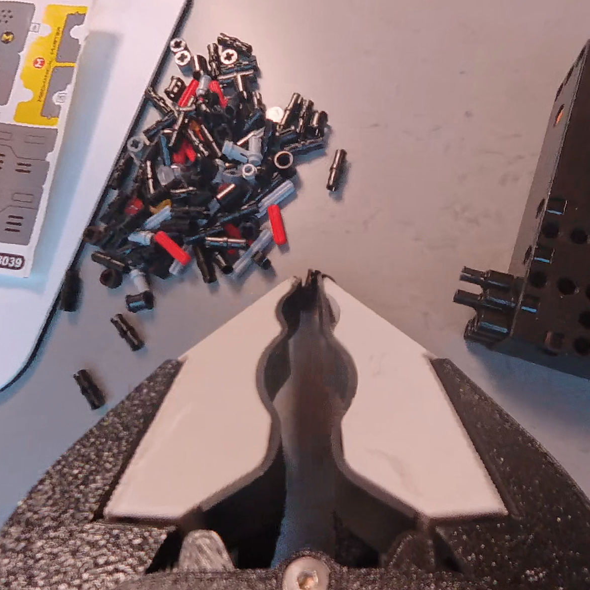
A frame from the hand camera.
(1) depth check: the spot at pixel (335, 371) vs the spot at pixel (420, 295), which is farther
(A) the spot at pixel (335, 371) (B) the spot at pixel (420, 295)
Solution: B
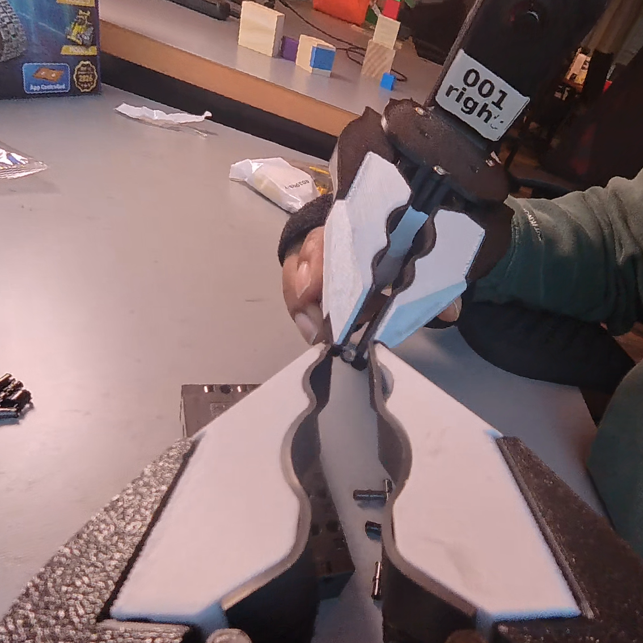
(2) depth check: the spot at pixel (46, 325) vs the spot at pixel (378, 188), which is farther
(A) the spot at pixel (378, 188) (B) the spot at pixel (46, 325)
Solution: B
